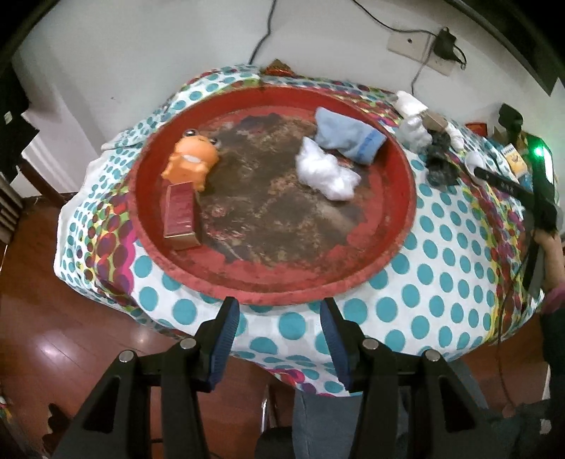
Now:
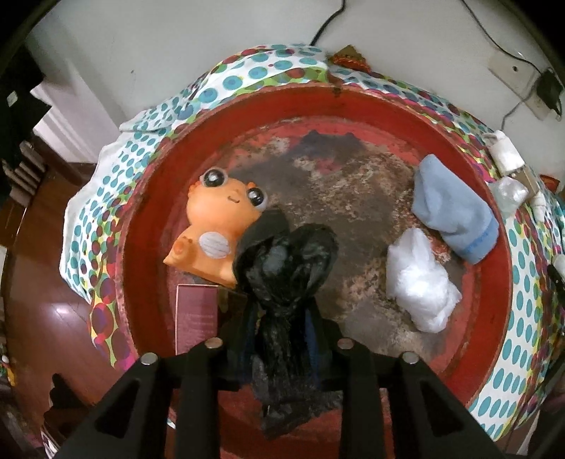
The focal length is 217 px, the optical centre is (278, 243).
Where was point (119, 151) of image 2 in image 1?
[104, 165]
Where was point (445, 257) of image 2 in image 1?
[348, 166]
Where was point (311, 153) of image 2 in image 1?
[248, 126]
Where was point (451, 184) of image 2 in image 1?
[336, 118]
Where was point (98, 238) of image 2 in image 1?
[93, 224]
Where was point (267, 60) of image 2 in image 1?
[218, 78]
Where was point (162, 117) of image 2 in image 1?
[139, 133]
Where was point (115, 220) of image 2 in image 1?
[109, 206]
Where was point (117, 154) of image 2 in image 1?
[102, 167]
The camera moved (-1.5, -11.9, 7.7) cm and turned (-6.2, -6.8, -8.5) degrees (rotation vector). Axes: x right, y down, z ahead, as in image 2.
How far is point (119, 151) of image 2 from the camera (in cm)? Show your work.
Match in image 1: (104, 165)
Lens distortion: too large to triangulate
Depth by eye: about 39.5 cm
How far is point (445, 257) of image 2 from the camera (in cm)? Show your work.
Match in image 1: (348, 166)
Lens distortion: too large to triangulate
Depth by eye: about 14.9 cm
